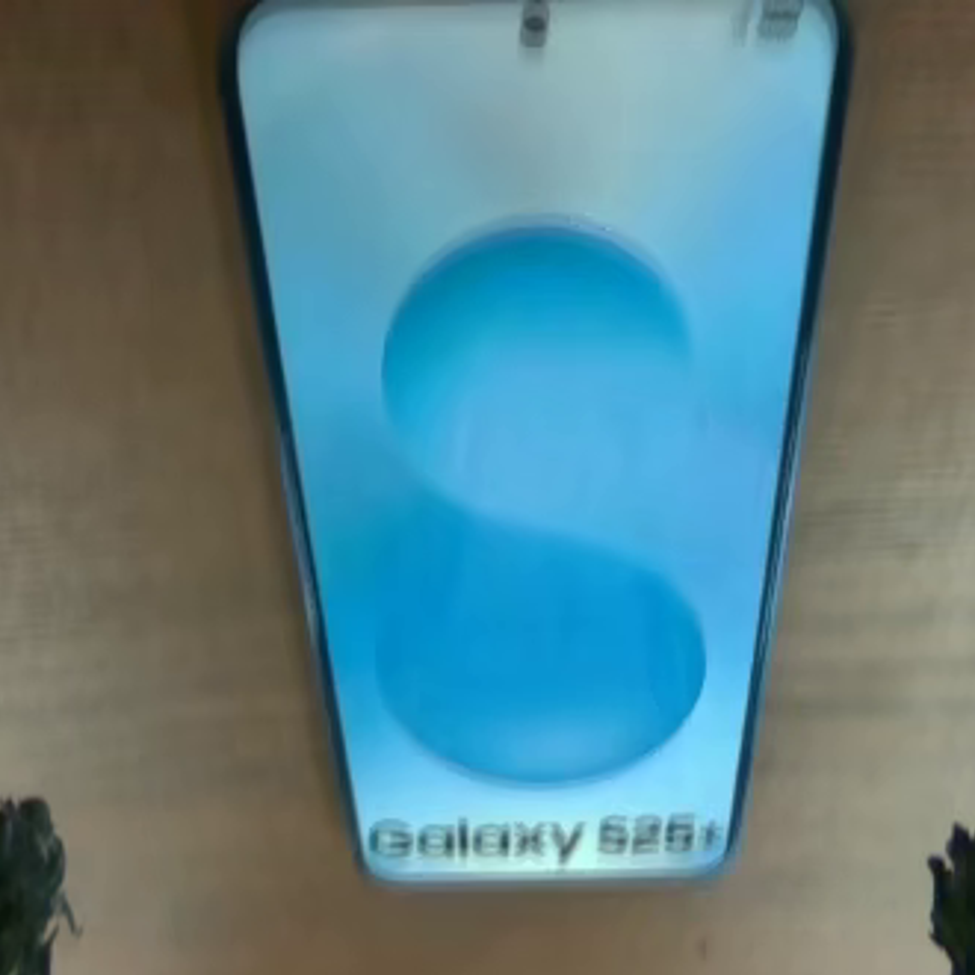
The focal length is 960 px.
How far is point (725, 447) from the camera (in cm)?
14.2
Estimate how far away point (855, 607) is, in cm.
16.8
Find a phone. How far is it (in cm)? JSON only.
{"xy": [533, 166], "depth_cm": 12.0}
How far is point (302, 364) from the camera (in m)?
0.135
